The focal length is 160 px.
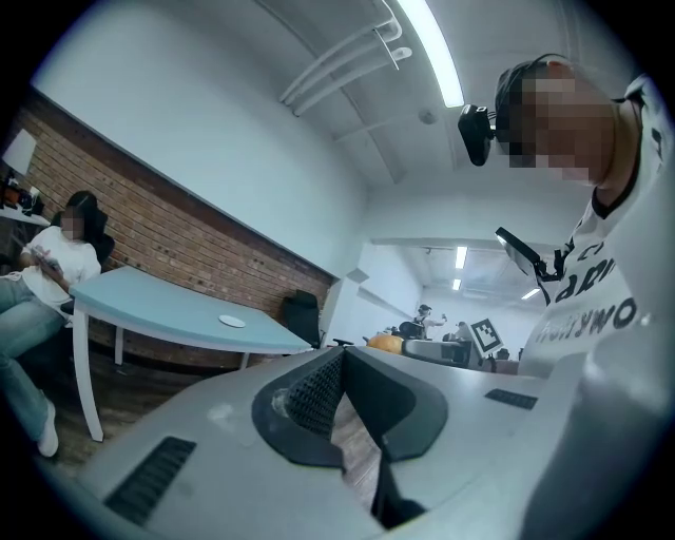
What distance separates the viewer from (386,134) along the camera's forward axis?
178.2 centimetres

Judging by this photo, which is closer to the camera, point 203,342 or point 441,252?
point 203,342

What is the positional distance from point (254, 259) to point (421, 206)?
2.19m

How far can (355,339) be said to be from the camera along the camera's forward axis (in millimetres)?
3064

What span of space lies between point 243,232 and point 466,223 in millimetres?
2426

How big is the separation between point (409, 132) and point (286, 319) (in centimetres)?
272.5

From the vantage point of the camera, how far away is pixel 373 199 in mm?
2554

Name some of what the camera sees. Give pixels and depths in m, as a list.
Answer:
- plate [230,320]: 0.795 m

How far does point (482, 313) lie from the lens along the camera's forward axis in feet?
14.97

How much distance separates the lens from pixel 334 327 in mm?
2122

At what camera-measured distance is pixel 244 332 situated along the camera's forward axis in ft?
2.43

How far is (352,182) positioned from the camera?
7.395 feet

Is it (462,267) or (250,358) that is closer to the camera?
(250,358)

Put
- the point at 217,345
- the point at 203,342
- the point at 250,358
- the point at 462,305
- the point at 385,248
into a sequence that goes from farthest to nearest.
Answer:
the point at 462,305 > the point at 385,248 > the point at 250,358 > the point at 217,345 > the point at 203,342

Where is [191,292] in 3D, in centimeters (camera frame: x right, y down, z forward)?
(-112.3, 17.5, 94.3)

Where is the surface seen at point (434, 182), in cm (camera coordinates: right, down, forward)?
(139.1, -129.0, 200.7)

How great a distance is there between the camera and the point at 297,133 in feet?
4.66

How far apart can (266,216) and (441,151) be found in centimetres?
238.6
